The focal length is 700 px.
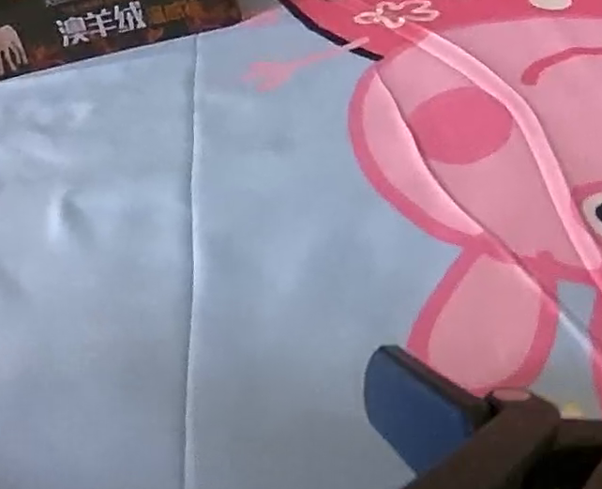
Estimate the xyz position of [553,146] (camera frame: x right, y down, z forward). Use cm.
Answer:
(9.1, -3.2, 23.6)

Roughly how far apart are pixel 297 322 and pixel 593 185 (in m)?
0.11

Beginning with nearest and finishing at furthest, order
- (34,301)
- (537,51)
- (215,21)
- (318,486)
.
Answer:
(318,486)
(34,301)
(537,51)
(215,21)

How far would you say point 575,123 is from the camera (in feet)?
0.80

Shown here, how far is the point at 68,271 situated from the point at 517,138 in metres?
0.16

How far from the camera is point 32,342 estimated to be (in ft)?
0.66

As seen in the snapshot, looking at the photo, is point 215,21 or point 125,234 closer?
point 125,234

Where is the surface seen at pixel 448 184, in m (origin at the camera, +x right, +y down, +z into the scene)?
(0.050, -0.019, 0.230)

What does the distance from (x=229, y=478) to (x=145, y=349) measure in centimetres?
5.1

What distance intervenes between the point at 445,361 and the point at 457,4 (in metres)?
0.22

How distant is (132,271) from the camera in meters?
0.22

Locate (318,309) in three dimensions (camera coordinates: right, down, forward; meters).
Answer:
(0.005, 0.018, 0.199)

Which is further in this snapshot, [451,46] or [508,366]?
[451,46]

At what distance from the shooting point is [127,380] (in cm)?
18.7

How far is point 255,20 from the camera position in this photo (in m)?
0.37

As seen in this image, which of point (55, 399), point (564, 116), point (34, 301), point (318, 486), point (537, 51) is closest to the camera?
point (318, 486)

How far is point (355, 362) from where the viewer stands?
0.600 ft

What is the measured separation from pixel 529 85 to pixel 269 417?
0.567 feet

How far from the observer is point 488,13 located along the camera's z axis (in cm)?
32.5

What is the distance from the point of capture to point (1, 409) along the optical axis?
0.18m

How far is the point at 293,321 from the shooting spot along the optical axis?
19.6 cm

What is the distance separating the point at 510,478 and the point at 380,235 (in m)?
0.14

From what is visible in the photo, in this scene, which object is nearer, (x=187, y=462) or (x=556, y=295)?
(x=187, y=462)
